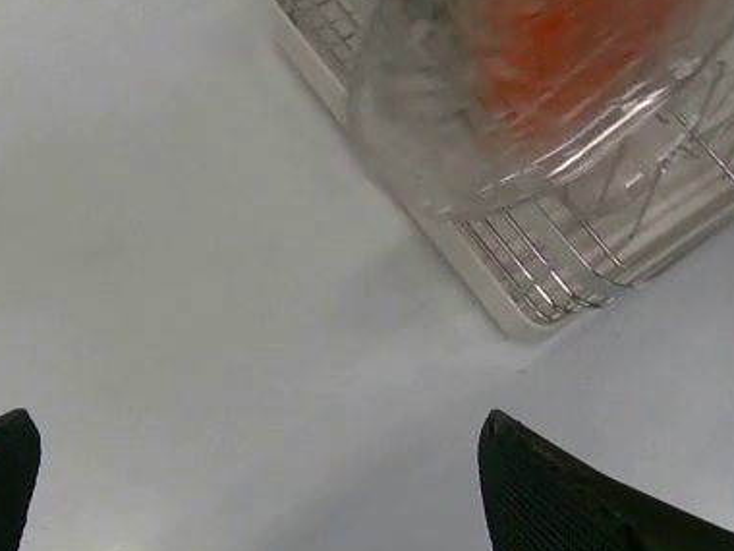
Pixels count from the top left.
The real-world distance between the surface at [651, 144] and the surface at [124, 385] is approximately 39.0 centimeters.
The distance between the lens and the surface at [707, 457] is 49.7 centimeters.
As the crow flies, the surface at [707, 457] to the surface at [184, 511] is 33.0 centimeters.
The Euclidean distance from the surface at [634, 325] to the surface at [170, 213] measures 31.5 centimeters.
Depth-wise, of the surface at [238, 521] and the surface at [634, 325], the nearer is the surface at [238, 521].
From the lens, the surface at [184, 511] is about 41.6 centimeters away.
The estimated depth of the surface at [651, 144] from the camera is 55.3 centimeters.
